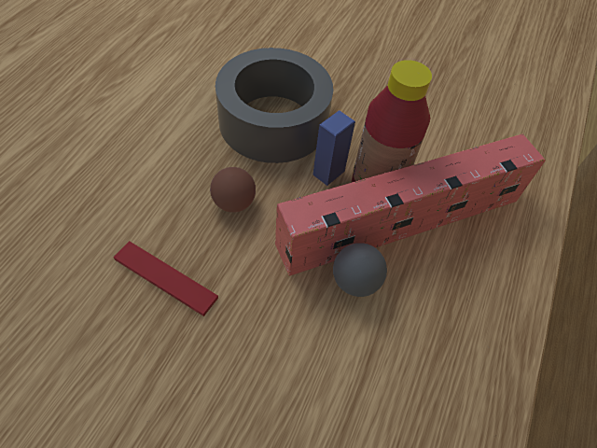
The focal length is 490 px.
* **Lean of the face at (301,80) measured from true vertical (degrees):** 0
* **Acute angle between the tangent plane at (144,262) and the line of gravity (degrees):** 90
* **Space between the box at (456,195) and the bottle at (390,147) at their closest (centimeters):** 0.5
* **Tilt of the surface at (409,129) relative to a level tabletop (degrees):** 65
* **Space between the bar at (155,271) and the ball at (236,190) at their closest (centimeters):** 6.5
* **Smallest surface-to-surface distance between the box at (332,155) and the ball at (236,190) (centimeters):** 6.1
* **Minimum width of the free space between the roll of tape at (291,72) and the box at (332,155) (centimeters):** 2.0
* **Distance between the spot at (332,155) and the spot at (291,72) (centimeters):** 12.2
